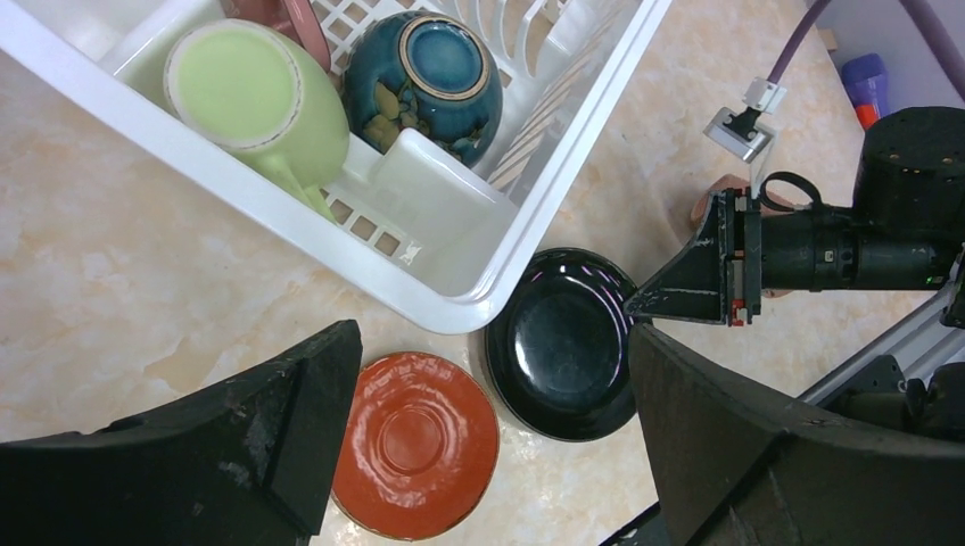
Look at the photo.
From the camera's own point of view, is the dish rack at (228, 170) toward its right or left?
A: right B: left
B
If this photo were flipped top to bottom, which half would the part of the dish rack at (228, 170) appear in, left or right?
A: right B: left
B
